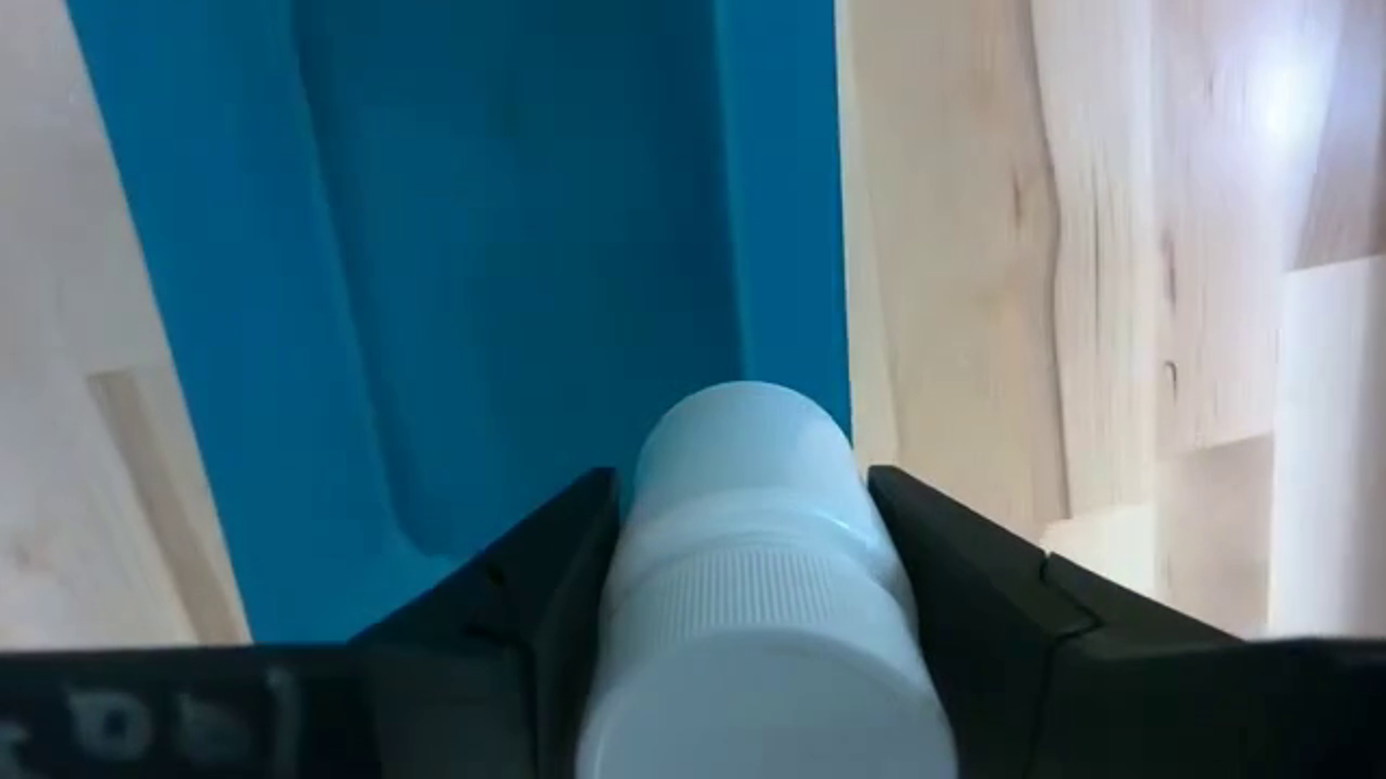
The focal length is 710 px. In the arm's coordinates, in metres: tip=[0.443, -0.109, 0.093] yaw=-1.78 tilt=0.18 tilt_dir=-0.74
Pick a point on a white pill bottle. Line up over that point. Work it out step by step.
White pill bottle: at (748, 585)
Going straight down, the gripper lands at: (757, 505)
Error right in the picture ≈ -0.009 m
Error up in the picture ≈ 0.007 m (as if seen from straight overhead; perspective puts the point's pixel below the landing spot)
Picture right, in the arm's axes = (cos(yaw), sin(yaw)) = (cos(-1.78), sin(-1.78)) = (-0.208, -0.978)
Picture up, in the arm's axes = (-sin(yaw), cos(yaw)) = (0.978, -0.208)
Move = error right * picture right + error up * picture up = -0.009 * (-0.208, -0.978) + 0.007 * (0.978, -0.208) = (0.009, 0.007) m
Goal = tip + move = (0.443, -0.109) + (0.009, 0.007) = (0.452, -0.102) m
Length of the move = sqrt(0.009^2 + 0.007^2) = 0.011 m
Lined up to begin with (within 0.02 m)? 0.011 < 0.02, so yes
